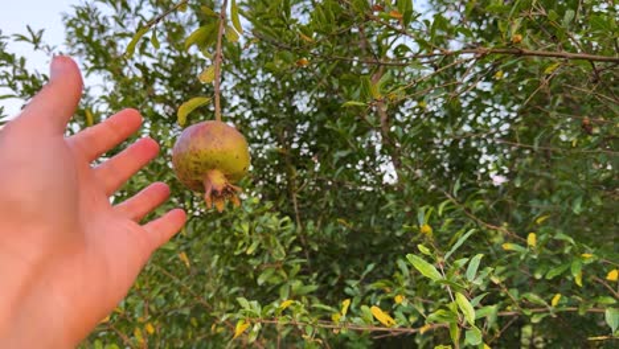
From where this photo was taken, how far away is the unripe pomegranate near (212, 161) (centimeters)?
83.7 cm.
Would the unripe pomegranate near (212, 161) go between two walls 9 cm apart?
Yep.
